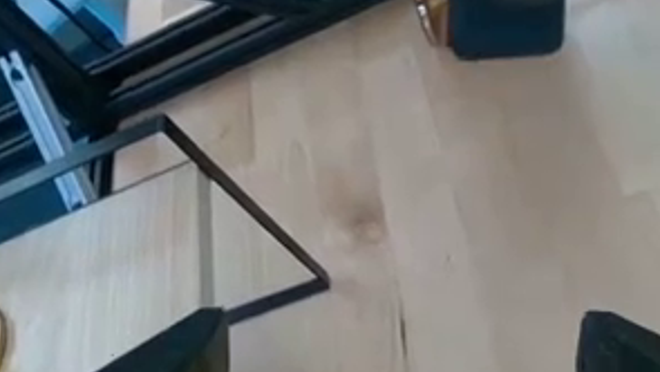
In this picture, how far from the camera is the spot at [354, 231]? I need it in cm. ~48.2 centimeters
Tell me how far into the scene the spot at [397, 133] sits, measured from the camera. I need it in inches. ~20.2 inches
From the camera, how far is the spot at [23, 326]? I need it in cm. ~35.4 centimeters
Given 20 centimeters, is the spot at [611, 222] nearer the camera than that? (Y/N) N
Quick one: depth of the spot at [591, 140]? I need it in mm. ~440 millimeters
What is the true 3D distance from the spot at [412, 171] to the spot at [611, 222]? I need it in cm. ~13.6 centimeters
